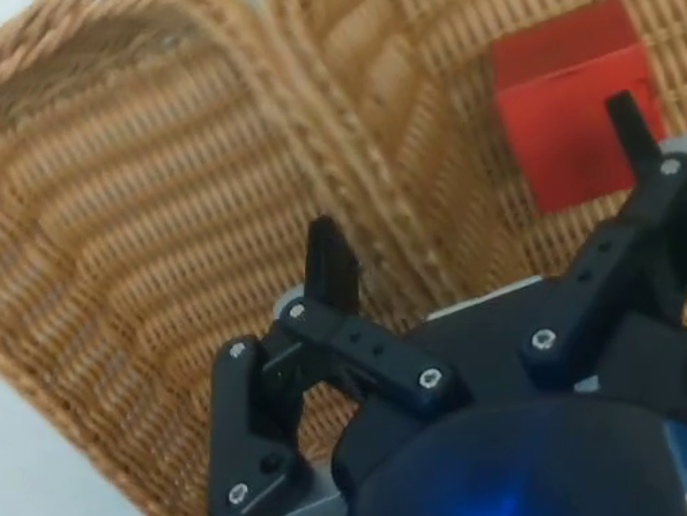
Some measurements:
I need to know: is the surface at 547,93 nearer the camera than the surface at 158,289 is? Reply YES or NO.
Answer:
YES.
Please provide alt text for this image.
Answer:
A black robotic gripper is positioned above wicker basketwork, with a red block at the upper right.
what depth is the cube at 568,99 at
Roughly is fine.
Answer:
That's 27 cm.
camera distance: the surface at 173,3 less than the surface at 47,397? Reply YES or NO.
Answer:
YES.
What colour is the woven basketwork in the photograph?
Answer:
The woven basketwork is a golden tan-brown.
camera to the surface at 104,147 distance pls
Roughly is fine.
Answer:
37 cm or so.
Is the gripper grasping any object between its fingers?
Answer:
No, the gripper's fingers are open and nothing is held between them.
